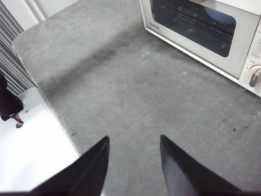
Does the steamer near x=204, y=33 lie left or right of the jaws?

right

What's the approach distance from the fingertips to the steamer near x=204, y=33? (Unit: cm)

27.9 cm

